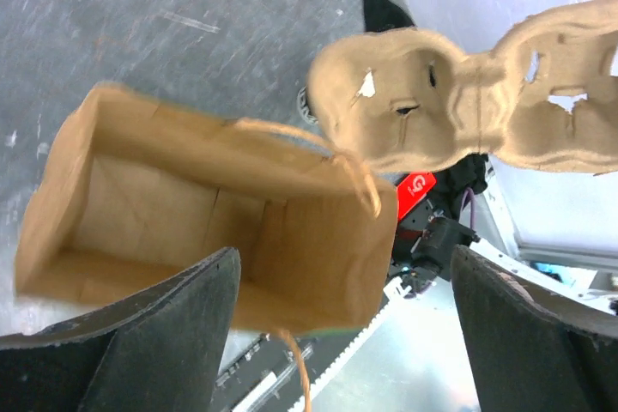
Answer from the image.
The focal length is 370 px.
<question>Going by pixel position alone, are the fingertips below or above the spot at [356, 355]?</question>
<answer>above</answer>
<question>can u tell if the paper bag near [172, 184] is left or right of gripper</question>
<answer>left</answer>
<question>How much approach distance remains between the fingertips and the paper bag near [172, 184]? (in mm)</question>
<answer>approx. 226 millimetres</answer>
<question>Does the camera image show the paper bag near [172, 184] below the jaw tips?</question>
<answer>no</answer>
